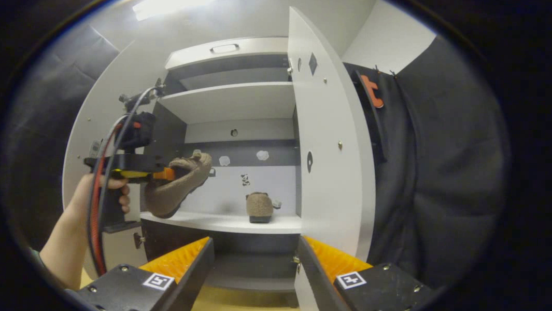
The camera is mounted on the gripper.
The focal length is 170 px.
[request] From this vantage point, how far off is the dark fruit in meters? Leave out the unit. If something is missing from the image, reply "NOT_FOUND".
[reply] NOT_FOUND
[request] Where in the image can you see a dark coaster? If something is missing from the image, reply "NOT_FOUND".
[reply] NOT_FOUND
